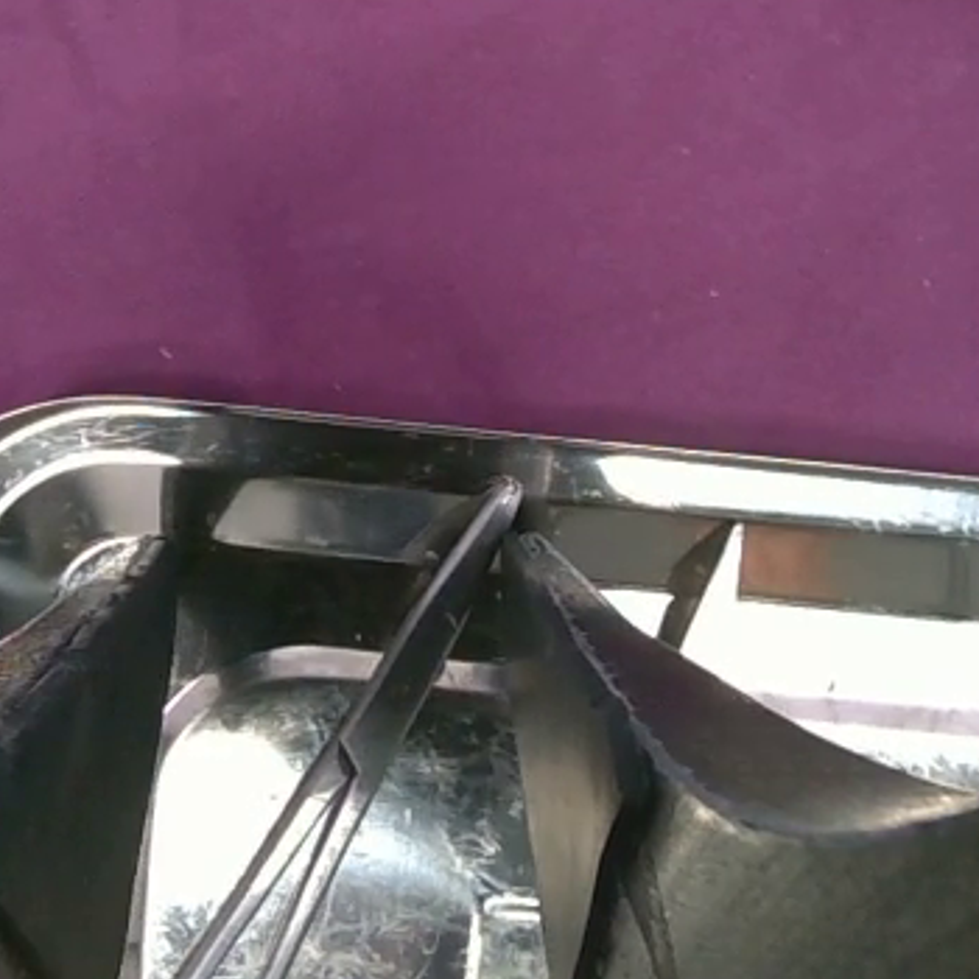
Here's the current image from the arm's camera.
**Should the end effector go left or right so it's aligned with the tray at x=48, y=460?
A) right
B) left**
B

**how much left or right till im lined up with the thin silver instrument at x=398, y=683**
Right 8 mm.

**remaining end effector advance to the tray at x=48, y=460?**
8 mm.

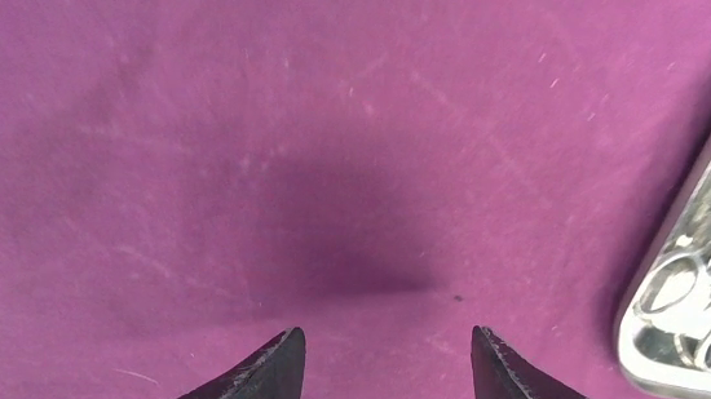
**Should the end effector go left or right so it's aligned with the dark purple cloth wrap at x=318, y=131?
A) left
B) right**
A

**remaining end effector advance to the dark purple cloth wrap at x=318, y=131?
A) 15 mm
B) 37 mm
C) 24 mm**
B

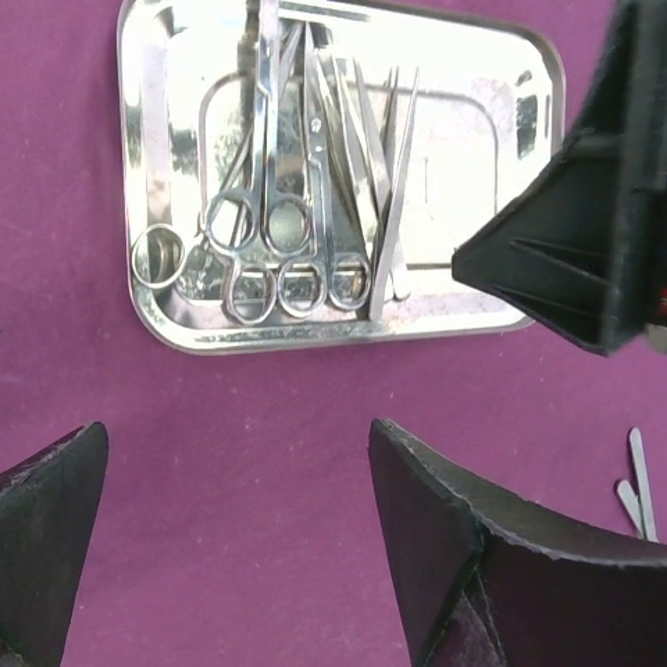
**Should the end effector go left or right so it's aligned with the tray at x=468, y=125?
A) right
B) left**
A

**remaining end effector advance to the tray at x=468, y=125?
A) 100 mm
B) 202 mm
C) 49 mm**
B

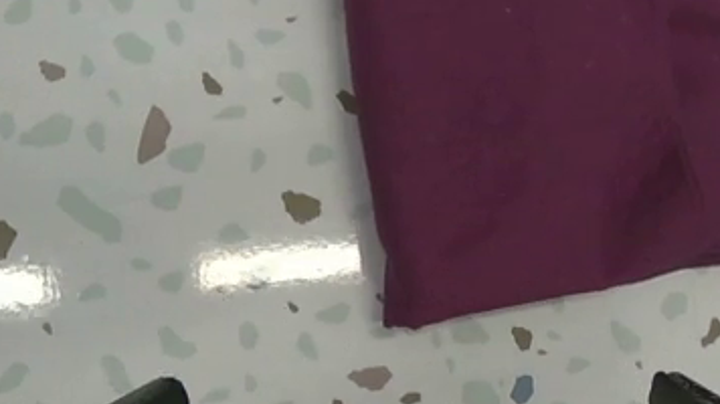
**Should the end effector go left or right so it's aligned with the wrap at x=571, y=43?
A) right
B) left**
A

**remaining end effector advance to the wrap?
A) 546 mm
B) 269 mm**
B

